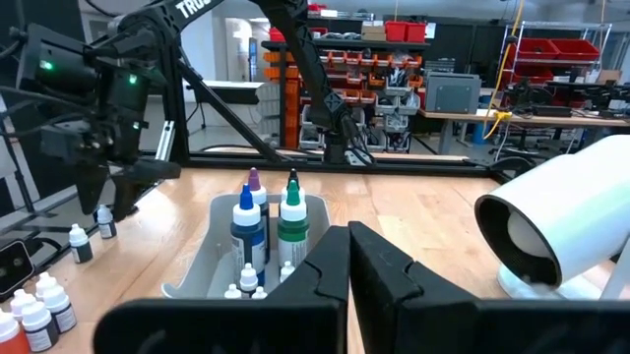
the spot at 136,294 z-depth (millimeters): 340
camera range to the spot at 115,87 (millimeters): 391
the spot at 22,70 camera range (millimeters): 335
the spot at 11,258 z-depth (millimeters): 329
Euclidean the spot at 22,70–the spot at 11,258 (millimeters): 198
